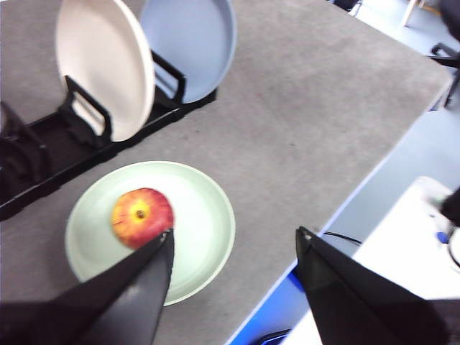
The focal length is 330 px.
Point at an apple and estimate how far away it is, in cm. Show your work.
Pixel: (142, 215)
Edge pixels: (113, 231), (167, 199)
Size in pixels = sqrt((167 - 113)**2 + (231 - 199)**2) = 63 px
True size ~ 7.4 cm
Distance = focal length * true size / size in pixels = 330 * 7.4 / 63 = 38.8 cm
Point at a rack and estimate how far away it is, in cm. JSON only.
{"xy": [45, 152], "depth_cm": 40.0}
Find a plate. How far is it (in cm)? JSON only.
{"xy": [202, 208], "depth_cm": 45.7}
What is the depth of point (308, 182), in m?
0.52
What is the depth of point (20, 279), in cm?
37.4
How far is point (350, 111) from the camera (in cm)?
64.5
